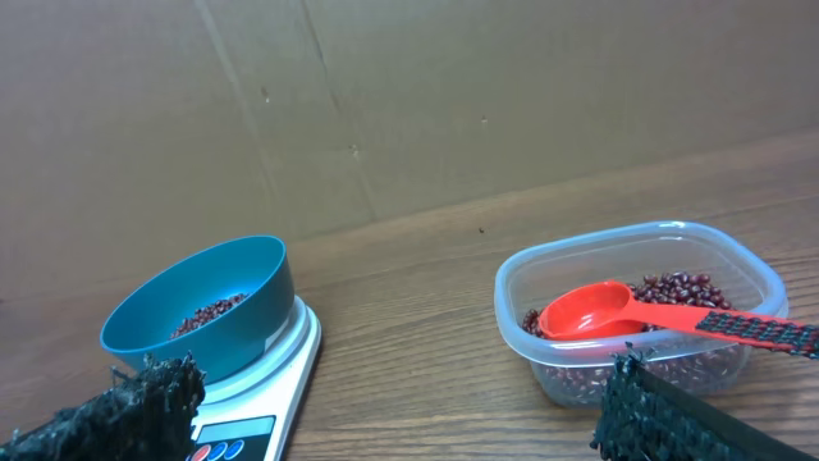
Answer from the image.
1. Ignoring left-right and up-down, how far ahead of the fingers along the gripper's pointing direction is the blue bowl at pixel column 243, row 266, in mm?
321 millimetres.
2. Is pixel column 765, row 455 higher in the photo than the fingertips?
No.
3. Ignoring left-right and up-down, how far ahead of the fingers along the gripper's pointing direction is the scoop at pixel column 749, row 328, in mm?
87 millimetres.
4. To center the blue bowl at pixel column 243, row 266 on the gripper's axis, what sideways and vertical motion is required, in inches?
Left by 7.1 inches; down by 6.1 inches.
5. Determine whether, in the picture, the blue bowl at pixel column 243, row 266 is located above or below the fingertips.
Above.
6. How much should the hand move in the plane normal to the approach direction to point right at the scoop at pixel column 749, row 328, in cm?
Right by 16.2 centimetres; down by 5.3 centimetres.
